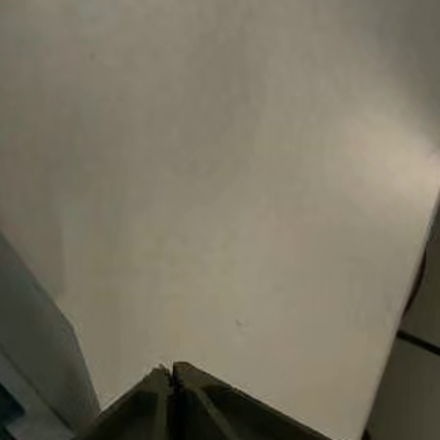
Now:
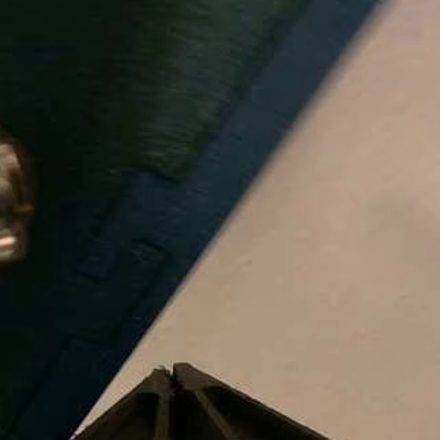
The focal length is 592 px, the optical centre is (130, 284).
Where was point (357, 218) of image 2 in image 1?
hidden
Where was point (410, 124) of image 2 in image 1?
hidden
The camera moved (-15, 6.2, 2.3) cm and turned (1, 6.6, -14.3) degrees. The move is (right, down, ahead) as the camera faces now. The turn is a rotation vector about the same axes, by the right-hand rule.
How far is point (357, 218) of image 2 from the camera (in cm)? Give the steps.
In image 1: hidden, so can't triangulate
Depth ≈ 19.5 cm
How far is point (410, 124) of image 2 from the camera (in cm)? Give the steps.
In image 1: hidden, so can't triangulate
Depth ≈ 18.1 cm
